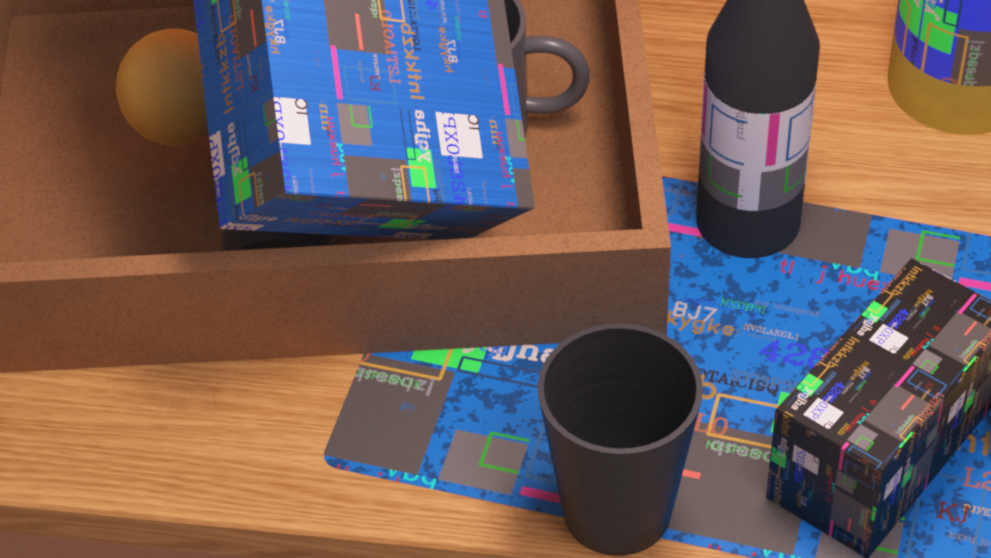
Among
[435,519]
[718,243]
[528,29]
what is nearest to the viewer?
[435,519]

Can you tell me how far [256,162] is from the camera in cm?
112.8

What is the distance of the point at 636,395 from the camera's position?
45.34 inches

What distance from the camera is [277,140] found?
1.11 m

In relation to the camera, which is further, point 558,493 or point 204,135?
point 204,135

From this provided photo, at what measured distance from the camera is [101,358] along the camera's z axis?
1.24m

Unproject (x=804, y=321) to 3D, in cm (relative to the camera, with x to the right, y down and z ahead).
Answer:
(17.1, 2.3, 125.6)

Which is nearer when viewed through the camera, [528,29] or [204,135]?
[204,135]

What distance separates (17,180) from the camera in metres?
1.34

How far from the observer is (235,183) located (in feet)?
3.75

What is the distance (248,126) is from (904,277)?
34.6cm

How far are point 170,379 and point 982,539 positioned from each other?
0.44 m

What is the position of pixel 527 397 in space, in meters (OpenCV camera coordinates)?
(0.017, 0.064, 1.227)

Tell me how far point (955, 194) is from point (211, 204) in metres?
0.43

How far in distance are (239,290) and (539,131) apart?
23.9 centimetres

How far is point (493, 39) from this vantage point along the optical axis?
3.991 ft

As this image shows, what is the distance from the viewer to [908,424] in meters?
1.11
